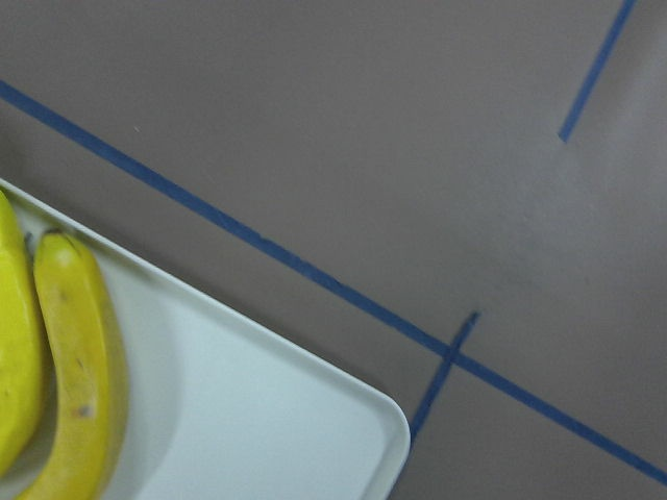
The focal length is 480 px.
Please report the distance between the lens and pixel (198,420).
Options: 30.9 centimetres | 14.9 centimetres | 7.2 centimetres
30.9 centimetres
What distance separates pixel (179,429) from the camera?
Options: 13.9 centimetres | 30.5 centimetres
30.5 centimetres
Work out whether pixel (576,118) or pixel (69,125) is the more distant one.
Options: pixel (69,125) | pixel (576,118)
pixel (576,118)
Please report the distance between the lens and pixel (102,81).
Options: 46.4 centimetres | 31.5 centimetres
31.5 centimetres
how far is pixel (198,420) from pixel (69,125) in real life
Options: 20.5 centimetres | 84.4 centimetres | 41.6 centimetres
20.5 centimetres
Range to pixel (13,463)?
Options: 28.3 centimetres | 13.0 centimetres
28.3 centimetres
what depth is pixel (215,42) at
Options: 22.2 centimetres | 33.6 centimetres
33.6 centimetres
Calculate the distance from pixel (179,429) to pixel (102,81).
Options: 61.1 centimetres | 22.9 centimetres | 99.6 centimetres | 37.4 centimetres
22.9 centimetres
